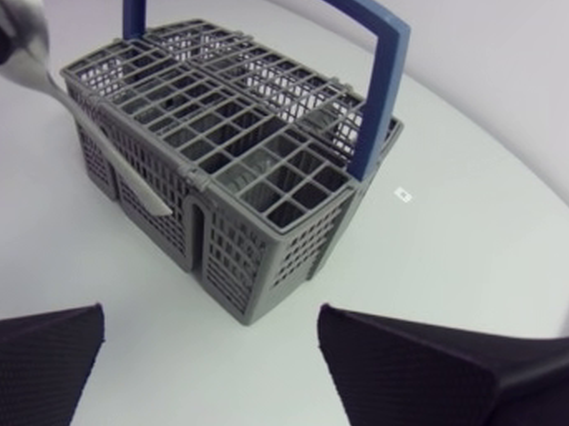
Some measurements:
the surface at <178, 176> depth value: 0.203 metres
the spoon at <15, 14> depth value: 0.065 metres
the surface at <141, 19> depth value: 0.263 metres
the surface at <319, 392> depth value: 0.245 metres
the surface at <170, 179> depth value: 0.215 metres
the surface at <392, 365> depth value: 0.070 metres
